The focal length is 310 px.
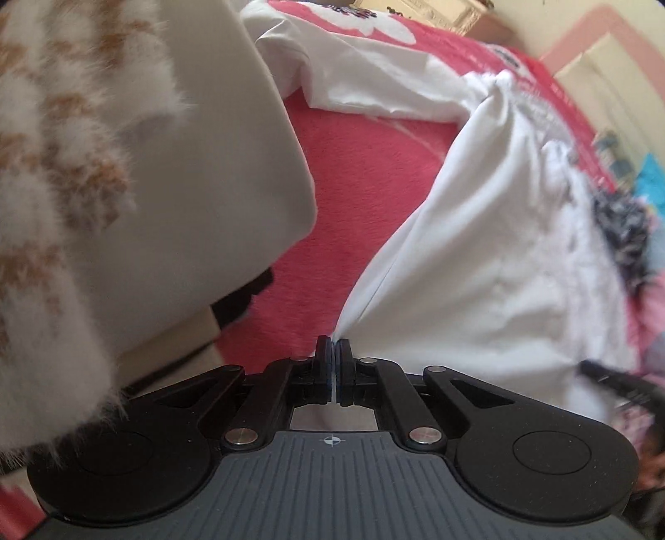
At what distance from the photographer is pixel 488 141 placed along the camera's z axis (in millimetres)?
292

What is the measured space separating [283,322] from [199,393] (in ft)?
0.309

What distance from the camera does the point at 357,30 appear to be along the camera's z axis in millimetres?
316

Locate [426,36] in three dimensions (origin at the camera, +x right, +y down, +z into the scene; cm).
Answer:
(16.4, -41.6, 41.3)

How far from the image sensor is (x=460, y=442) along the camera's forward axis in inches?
2.21

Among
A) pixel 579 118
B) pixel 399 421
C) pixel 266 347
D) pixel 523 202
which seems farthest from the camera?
pixel 579 118

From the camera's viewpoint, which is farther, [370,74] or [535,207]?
[535,207]

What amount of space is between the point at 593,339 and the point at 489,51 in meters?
0.730

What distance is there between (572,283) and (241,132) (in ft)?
1.299

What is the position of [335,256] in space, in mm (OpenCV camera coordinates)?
(1, -11, 198)

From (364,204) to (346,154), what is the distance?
0.044 meters

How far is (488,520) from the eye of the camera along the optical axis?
0.116 feet

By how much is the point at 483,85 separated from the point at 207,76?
17.64 inches

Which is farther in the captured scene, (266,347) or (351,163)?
(351,163)

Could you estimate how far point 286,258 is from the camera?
186mm

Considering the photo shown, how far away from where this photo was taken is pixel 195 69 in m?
0.071

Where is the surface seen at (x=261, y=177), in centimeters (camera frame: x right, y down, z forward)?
(-2.5, -3.3, 10.1)

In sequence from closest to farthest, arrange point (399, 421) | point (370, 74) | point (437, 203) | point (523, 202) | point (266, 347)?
1. point (399, 421)
2. point (266, 347)
3. point (437, 203)
4. point (370, 74)
5. point (523, 202)

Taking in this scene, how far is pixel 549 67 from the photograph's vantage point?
0.822m

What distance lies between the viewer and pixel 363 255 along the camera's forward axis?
0.205 m

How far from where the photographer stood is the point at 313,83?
0.666ft

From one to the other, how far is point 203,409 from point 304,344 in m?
0.109

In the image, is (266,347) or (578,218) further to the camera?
(578,218)
